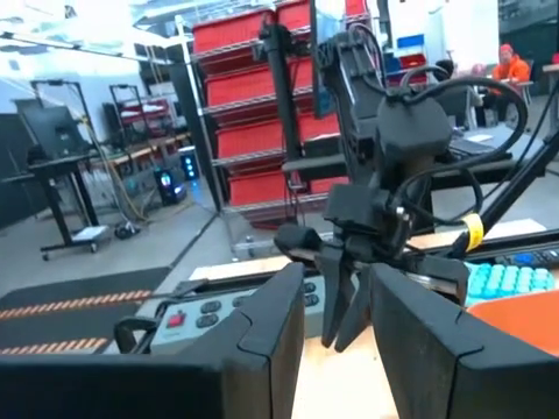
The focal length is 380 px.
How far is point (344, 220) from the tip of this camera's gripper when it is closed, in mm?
216

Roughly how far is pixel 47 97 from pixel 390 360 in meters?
5.391

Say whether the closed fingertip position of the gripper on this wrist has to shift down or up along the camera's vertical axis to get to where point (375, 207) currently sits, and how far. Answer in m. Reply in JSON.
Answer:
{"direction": "up", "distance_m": 0.022}

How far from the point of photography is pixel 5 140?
447.1 cm

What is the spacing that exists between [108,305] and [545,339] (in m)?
2.843

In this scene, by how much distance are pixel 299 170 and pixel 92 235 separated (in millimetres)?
3613

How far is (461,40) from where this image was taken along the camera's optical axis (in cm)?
463.3

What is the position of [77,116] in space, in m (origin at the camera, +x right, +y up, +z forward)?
(-2.236, 1.029, 4.360)

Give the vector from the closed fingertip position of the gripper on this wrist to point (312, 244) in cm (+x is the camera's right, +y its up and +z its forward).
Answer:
(1.5, -1.6, 27.1)

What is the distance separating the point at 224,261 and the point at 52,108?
2469mm

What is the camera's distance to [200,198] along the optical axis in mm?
5295

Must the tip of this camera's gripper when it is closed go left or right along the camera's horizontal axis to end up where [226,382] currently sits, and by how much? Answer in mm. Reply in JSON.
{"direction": "left", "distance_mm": 23}

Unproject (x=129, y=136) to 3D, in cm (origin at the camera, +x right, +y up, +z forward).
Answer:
(-200.0, 97.9, 523.5)

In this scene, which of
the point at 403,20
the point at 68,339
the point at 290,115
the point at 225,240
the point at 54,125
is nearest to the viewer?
the point at 290,115

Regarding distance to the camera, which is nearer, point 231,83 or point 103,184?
point 231,83

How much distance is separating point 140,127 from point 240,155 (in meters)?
3.424

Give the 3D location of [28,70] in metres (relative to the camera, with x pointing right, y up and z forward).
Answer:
(-2.946, 1.640, 4.660)

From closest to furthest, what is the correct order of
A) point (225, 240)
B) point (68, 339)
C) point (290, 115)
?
point (290, 115)
point (68, 339)
point (225, 240)

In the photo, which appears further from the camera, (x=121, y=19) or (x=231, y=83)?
(x=121, y=19)

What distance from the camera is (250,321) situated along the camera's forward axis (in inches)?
2.70

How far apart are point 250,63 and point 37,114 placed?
8.225 feet

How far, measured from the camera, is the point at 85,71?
5.067 m

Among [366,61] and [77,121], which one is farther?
[77,121]

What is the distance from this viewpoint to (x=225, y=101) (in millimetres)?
2476

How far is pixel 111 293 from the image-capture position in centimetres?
294.6

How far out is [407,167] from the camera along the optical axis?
0.323 m

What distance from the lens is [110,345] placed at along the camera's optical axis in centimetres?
222.9
